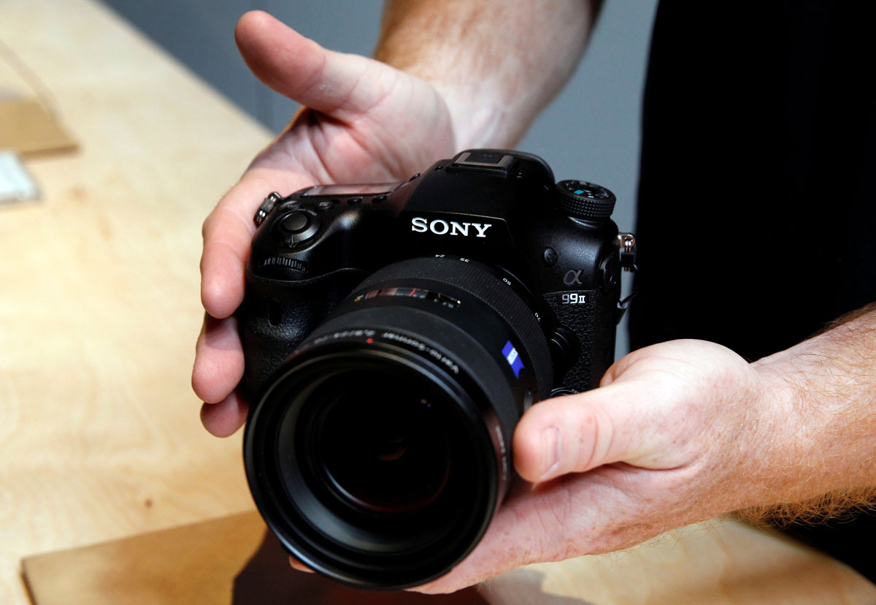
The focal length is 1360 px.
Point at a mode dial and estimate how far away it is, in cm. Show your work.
Position in the image: (585, 200)
Endpoints: (557, 192), (613, 207)
Size in the image = √((613 − 557)² + (207 − 192)²) = 58 px
Physical size ≈ 2.1 cm
Distance from the camera = focal length × physical size / size in the image = 1360 × 2.1 / 58 = 49.2 cm
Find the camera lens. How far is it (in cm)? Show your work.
Position in the image: (397, 424)
Endpoints: (310, 565), (494, 271)
Size in the image = √((494 − 310)² + (565 − 271)²) = 347 px
Physical size ≈ 11.4 cm
Distance from the camera = focal length × physical size / size in the image = 1360 × 11.4 / 347 = 44.7 cm
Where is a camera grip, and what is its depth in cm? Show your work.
Position in the image: (285, 319)
Endpoints: (241, 386), (344, 268)
Size in the image = √((344 − 241)² + (386 − 268)²) = 157 px
Physical size ≈ 5.8 cm
Distance from the camera = focal length × physical size / size in the image = 1360 × 5.8 / 157 = 50.2 cm
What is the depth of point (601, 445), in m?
0.423
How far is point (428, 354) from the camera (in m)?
0.416
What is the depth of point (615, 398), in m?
0.428
